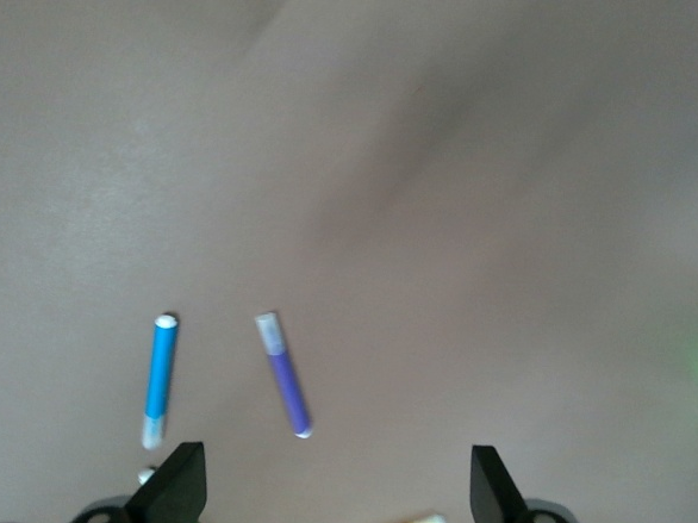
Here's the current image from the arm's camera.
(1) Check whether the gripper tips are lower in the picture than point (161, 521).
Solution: no
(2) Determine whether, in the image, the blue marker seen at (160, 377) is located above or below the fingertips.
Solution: above
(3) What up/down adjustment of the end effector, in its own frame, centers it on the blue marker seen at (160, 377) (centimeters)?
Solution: 4.5 centimeters down
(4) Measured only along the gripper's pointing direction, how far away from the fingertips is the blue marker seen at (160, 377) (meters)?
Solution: about 0.233 meters
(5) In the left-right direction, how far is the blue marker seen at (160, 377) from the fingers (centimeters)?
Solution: 17.2 centimeters to the left
